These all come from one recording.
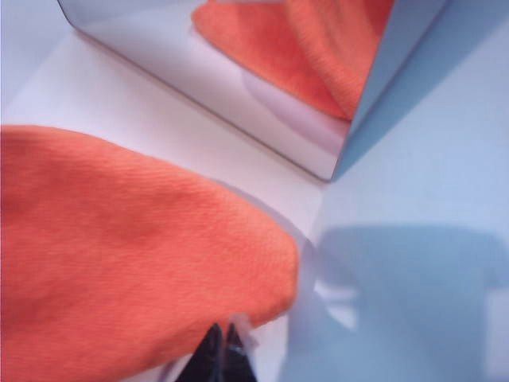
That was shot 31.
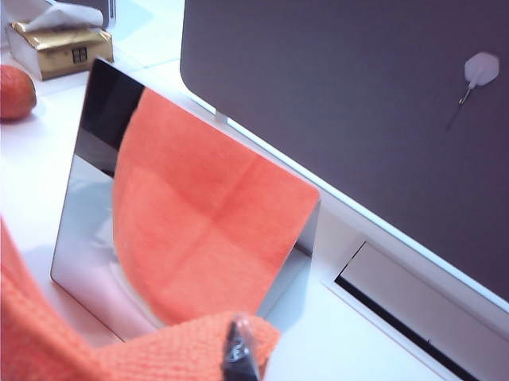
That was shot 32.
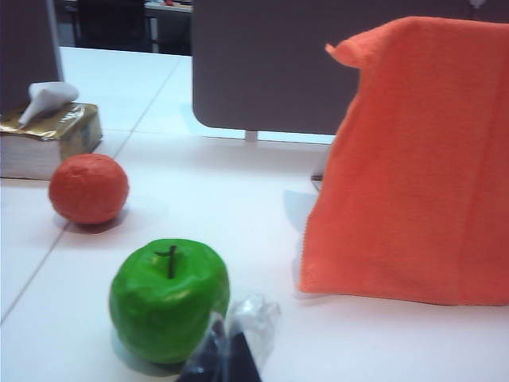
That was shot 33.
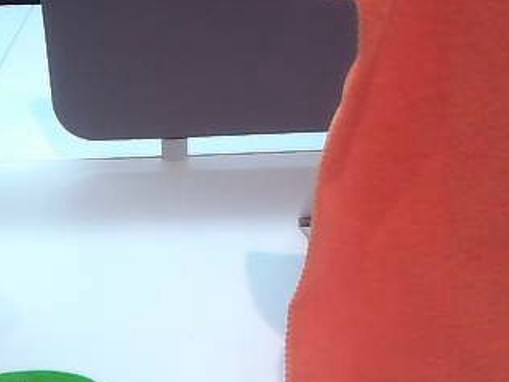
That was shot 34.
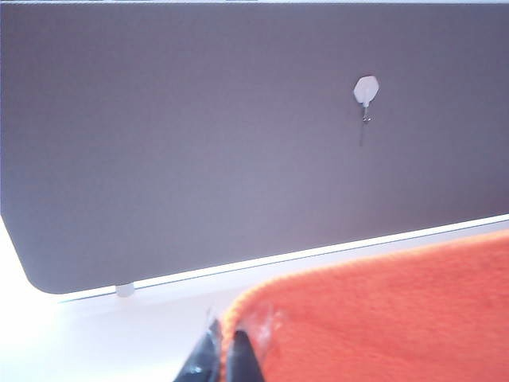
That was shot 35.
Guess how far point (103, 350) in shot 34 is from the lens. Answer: 38.1 centimeters from the camera.
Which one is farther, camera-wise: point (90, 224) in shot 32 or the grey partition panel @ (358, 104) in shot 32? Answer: The grey partition panel @ (358, 104) in shot 32 is farther.
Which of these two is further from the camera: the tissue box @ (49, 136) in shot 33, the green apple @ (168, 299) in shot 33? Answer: That's the tissue box.
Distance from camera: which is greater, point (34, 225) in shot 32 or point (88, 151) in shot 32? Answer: Point (34, 225) in shot 32, it's more distant.
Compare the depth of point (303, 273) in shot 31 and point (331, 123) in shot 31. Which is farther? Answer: Looks like point (303, 273) in shot 31.
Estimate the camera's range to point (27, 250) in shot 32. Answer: It's 38.0 centimeters away.
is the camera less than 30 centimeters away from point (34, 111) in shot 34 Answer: Nope.
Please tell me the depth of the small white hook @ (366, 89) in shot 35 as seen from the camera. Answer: Approximately 42.6 centimeters.
